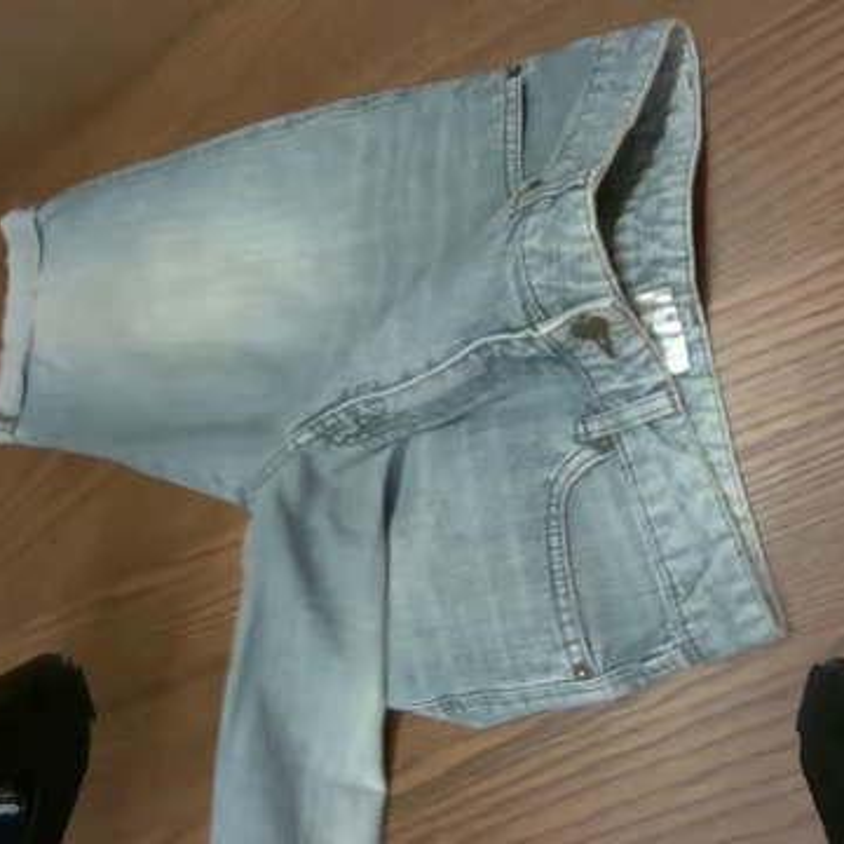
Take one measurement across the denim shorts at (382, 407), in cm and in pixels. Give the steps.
Real size ≈ 39.5 cm
Edges: (307, 111), (462, 722)
Apparent size = √((462 − 307)² + (722 − 111)²) = 630 px
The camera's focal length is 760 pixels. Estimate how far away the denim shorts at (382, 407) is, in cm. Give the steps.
Distance = focal length × real size ÷ apparent size = 760 × 39.5 ÷ 630 = 47.7 cm
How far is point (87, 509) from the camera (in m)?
0.552
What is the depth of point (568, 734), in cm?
38.7
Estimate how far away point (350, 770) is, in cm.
41.9
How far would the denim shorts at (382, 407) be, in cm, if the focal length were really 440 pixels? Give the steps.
Distance = focal length × real size ÷ apparent size = 440 × 39.5 ÷ 630 = 27.6 cm
